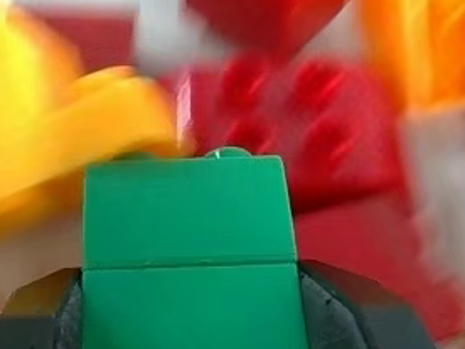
(1) What's the depth of the green block seen at [218, 208] in this frame? A rough figure will do. Spell it out.
Solution: Ninety-six millimetres
(2) How much length does the green block seen at [218, 208] have? A rough figure will do. Spell it out.
Solution: Thirty millimetres
